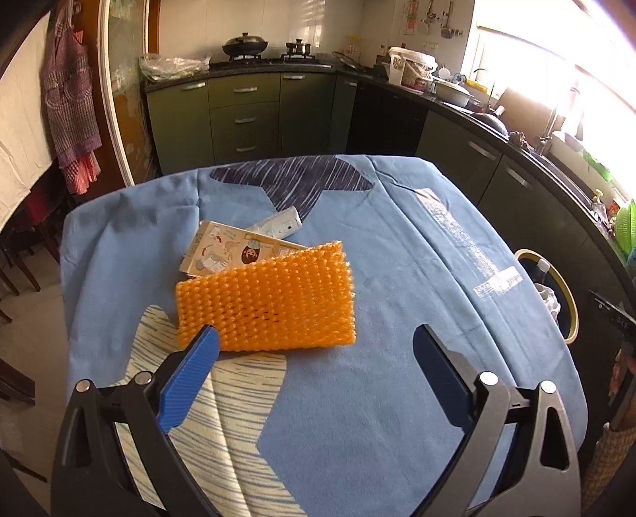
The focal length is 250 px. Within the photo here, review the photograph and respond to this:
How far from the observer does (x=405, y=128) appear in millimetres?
1005

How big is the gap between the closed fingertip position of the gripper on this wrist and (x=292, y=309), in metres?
0.04

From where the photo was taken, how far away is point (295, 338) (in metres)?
0.17

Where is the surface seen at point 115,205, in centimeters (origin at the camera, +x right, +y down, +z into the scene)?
(-28.7, -8.0, 25.6)

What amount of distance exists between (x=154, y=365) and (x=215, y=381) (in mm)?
56

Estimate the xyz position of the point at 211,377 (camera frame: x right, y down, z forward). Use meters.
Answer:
(-0.081, 0.090, 0.162)

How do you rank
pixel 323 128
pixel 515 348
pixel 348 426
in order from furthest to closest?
pixel 323 128 → pixel 515 348 → pixel 348 426

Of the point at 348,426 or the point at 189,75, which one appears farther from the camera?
the point at 189,75

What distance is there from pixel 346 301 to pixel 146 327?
179 millimetres

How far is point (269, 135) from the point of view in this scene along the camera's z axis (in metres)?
1.56

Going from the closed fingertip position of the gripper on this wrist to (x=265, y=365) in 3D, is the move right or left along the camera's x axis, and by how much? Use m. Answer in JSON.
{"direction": "left", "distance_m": 0.039}

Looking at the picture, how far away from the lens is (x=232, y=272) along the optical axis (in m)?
0.18

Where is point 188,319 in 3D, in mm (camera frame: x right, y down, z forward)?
(-96, 45, 163)

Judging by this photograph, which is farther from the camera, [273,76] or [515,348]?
[273,76]

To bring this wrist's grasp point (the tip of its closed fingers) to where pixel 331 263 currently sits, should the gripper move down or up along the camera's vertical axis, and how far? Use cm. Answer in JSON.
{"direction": "up", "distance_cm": 3.3}

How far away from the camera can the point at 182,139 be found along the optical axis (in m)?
1.32

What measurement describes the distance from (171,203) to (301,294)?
22.6 centimetres

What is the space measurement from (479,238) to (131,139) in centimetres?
146.4

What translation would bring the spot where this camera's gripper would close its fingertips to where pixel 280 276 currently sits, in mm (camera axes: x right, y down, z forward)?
(-25, -23, 46)

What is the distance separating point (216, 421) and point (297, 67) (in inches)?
69.70

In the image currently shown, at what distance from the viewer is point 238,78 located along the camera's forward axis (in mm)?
1167

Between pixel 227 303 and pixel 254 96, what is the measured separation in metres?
1.62

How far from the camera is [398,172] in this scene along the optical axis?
36.6 centimetres

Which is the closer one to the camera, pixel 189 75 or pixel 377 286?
pixel 377 286

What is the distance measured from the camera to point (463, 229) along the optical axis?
316 mm

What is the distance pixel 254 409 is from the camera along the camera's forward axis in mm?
151

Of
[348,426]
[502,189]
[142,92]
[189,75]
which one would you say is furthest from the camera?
[189,75]
